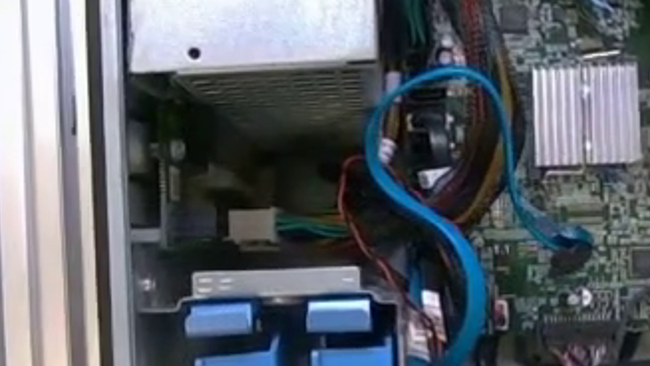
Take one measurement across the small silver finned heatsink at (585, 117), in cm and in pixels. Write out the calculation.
True size ≈ 4.2 cm
Opposite edges: (584, 62), (587, 163)
Size in the image = sqrt((587 - 584)^2 + (163 - 62)^2) = 101 px
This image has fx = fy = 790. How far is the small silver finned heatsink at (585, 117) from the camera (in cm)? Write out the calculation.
Distance = focal length * true size / size in the image = 790 * 4.2 / 101 = 32.9 cm
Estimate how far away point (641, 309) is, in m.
0.332
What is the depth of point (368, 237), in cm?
28.1
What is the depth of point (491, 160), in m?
0.273
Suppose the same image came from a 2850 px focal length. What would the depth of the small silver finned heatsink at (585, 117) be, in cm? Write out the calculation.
Distance = focal length * true size / size in the image = 2850 * 4.2 / 101 = 118.5 cm
